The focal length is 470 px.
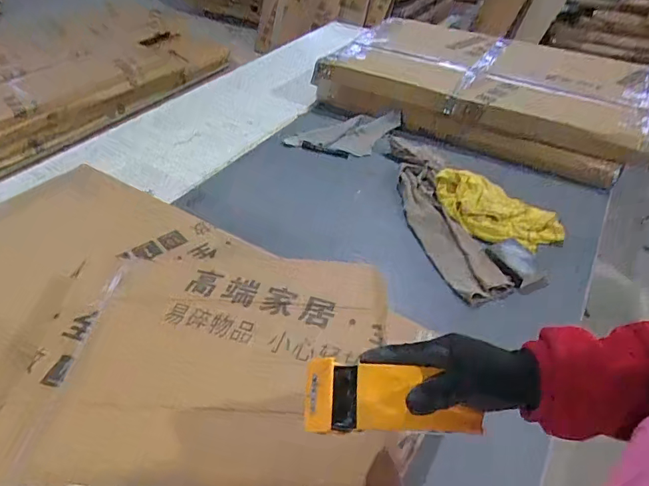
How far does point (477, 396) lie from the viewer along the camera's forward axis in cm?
40.9

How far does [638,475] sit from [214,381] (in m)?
0.425

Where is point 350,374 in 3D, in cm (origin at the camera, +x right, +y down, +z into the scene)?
(2.5, 12.5, 44.0)

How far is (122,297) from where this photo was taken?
0.642 m

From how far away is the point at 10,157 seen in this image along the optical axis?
2.186 meters

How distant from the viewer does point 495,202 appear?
1.037 metres

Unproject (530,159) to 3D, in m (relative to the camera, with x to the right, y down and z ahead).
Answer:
(0.531, -0.216, 1.197)

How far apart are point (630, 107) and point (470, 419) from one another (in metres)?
1.292

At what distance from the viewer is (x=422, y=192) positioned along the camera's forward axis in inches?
41.90

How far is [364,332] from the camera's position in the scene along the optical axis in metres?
0.627

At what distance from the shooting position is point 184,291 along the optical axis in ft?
2.183

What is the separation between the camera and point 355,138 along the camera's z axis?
1.314m

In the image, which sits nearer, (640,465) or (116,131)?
(640,465)

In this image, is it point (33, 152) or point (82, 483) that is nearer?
point (82, 483)

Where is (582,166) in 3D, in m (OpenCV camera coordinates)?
(0.666, -0.199, 1.204)

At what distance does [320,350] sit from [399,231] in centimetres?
49.5

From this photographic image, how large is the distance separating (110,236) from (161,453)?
50.1 centimetres

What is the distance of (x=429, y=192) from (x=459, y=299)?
11.90 inches

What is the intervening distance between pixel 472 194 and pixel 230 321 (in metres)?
0.654

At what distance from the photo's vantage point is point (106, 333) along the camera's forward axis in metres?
0.607

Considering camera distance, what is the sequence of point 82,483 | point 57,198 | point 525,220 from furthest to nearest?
1. point 525,220
2. point 57,198
3. point 82,483

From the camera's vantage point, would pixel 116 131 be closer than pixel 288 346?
No

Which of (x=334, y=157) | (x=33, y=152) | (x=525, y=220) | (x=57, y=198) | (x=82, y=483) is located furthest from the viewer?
(x=33, y=152)
